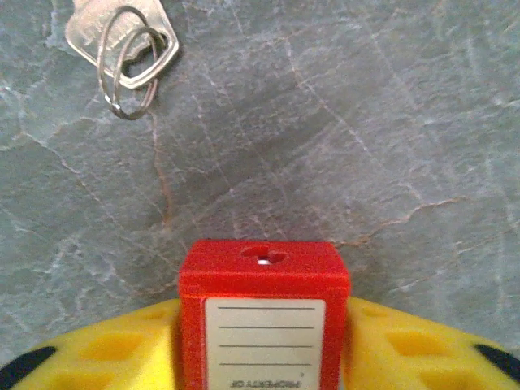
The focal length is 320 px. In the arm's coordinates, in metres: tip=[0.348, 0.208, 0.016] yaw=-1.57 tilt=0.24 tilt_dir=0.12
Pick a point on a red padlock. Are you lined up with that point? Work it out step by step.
Red padlock: pixel (264, 318)
Spot straight below the gripper: (264, 311)
Error right in the picture ≈ 0.000 m
Error up in the picture ≈ 0.011 m (measured parallel to the ground, though from here the point appears below the landing spot)
Picture right, in the arm's axes = (cos(yaw), sin(yaw)) = (cos(-1.57), sin(-1.57)) = (0.001, -1.000)
Picture up, in the arm's axes = (-sin(yaw), cos(yaw)) = (1.000, 0.001)
Move = error right × picture right + error up × picture up = 0.000 × (0.001, -1.000) + 0.011 × (1.000, 0.001) = (0.011, 0.000) m
Goal = tip + move = (0.348, 0.208) + (0.011, 0.000) = (0.359, 0.208) m
Distance to move = √(0.011² + 0.000²) = 0.011 m
Lined up (within 0.02 m)? 0.011 < 0.02, so yes
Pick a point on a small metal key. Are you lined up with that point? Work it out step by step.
Small metal key: pixel (122, 36)
Spot straight below the gripper: (264, 311)
Error right in the picture ≈ -0.034 m
Error up in the picture ≈ 0.075 m
Picture right, in the arm's axes = (cos(yaw), sin(yaw)) = (cos(-1.57), sin(-1.57)) = (0.001, -1.000)
Picture up, in the arm's axes = (-sin(yaw), cos(yaw)) = (1.000, 0.001)
Move = error right × picture right + error up × picture up = -0.034 × (0.001, -1.000) + 0.075 × (1.000, 0.001) = (0.075, 0.034) m
Goal = tip + move = (0.348, 0.208) + (0.075, 0.034) = (0.423, 0.242) m
Distance to move = √(0.075² + 0.034²) = 0.082 m
Lined up (within 0.02 m)? 0.082 ≥ 0.02, so no
